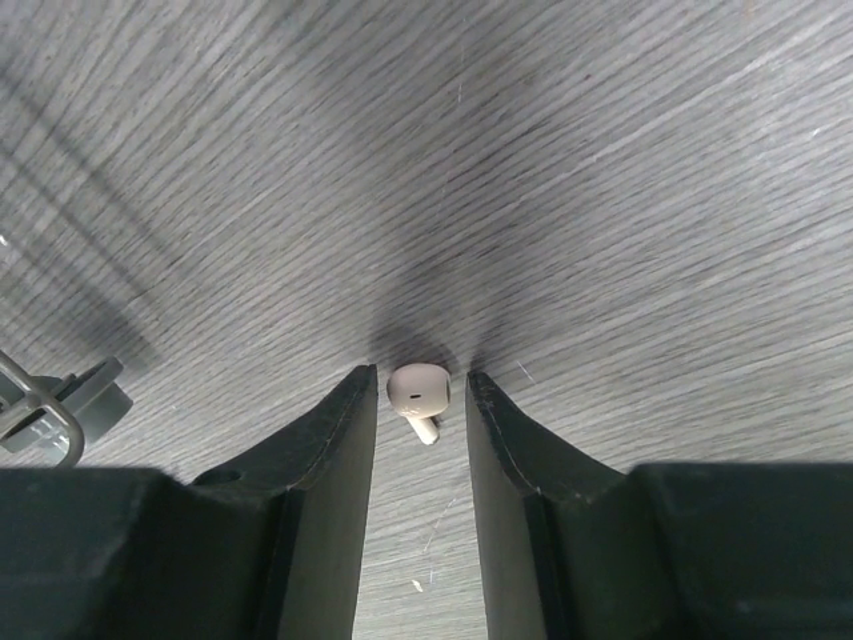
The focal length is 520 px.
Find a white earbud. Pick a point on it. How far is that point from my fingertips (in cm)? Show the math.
Where the fingertips would meet: pixel (418, 382), depth ≈ 14.9 cm
White earbud: pixel (419, 387), depth ≈ 14.6 cm
Forward = object depth - fingertip depth = 14.6 - 14.9 = -0.3 cm
Right of the fingertips ≈ 0.0 cm
Down from the fingertips ≈ 0.1 cm
Distance = sqrt(forward^2 + right^2 + down^2) = sqrt((-0.3)^2 + 0.0^2 + 0.1^2) = 0.3 cm
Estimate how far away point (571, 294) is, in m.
0.128
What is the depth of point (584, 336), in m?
0.134
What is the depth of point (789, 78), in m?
0.095
